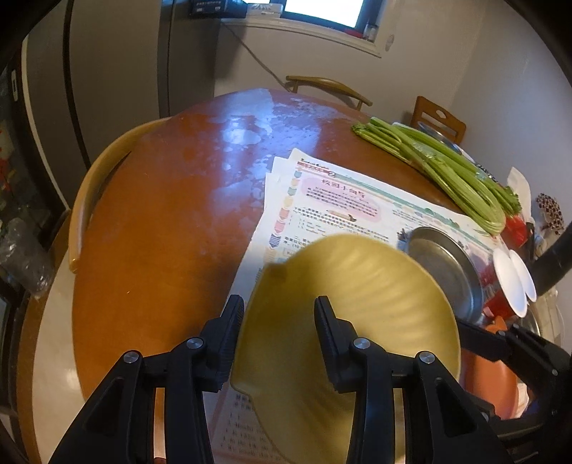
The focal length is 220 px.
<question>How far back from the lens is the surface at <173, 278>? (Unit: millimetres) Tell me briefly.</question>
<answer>About 162 mm.</answer>
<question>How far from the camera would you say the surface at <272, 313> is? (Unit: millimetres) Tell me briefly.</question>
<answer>It's 116 mm away.</answer>
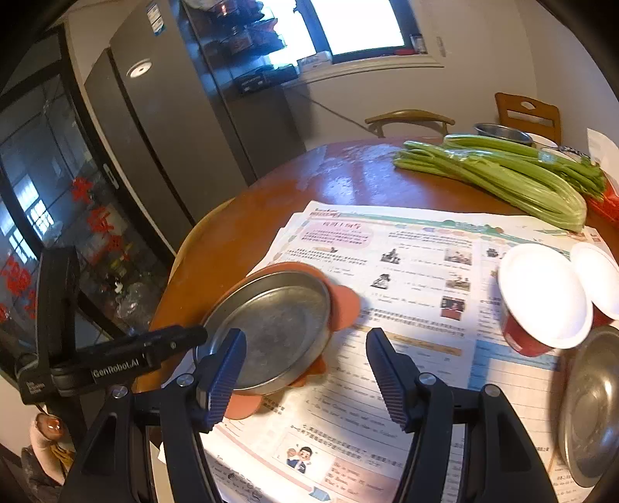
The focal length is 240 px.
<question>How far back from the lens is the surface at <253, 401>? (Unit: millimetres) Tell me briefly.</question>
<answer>About 163 mm.</answer>
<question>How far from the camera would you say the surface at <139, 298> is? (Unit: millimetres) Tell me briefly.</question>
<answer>It's 1139 mm away.</answer>
